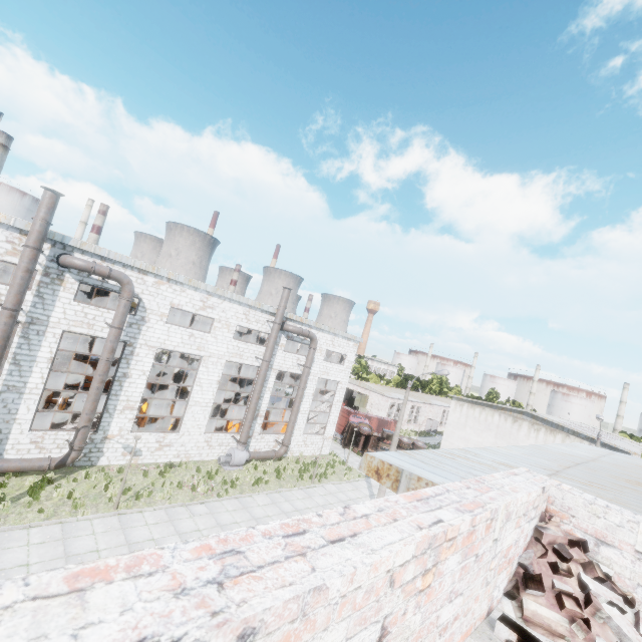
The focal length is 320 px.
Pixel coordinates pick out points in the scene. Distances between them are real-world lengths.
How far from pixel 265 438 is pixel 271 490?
5072 millimetres

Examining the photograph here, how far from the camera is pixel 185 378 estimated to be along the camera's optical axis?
35.6 m

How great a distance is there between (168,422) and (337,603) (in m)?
26.1

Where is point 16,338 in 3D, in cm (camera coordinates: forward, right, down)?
(1480, -1403, 81)

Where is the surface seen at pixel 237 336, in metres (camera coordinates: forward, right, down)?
(41.47, -10.82, 2.01)

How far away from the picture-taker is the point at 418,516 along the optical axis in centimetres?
156

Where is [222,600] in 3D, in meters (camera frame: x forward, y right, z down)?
(0.79, -0.24, 0.69)

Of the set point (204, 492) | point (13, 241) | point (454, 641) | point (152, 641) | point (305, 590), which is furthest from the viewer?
point (204, 492)

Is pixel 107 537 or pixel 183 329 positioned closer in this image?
pixel 107 537

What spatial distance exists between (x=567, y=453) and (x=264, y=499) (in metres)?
15.4

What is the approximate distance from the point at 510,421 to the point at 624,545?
3882 centimetres

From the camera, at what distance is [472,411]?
38438mm

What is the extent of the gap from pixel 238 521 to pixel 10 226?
17314 mm

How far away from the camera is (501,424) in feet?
118

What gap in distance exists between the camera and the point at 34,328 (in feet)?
49.8

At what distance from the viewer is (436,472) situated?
4586mm

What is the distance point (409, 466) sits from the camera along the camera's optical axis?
15.1 feet

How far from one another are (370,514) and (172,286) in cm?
1995

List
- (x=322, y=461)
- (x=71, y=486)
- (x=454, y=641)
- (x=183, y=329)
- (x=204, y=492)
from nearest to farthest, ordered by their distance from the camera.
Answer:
1. (x=454, y=641)
2. (x=71, y=486)
3. (x=204, y=492)
4. (x=183, y=329)
5. (x=322, y=461)

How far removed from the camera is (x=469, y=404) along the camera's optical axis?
3884cm

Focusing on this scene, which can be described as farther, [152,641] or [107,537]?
[107,537]

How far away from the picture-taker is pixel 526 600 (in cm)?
231

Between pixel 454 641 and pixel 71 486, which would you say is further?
pixel 71 486
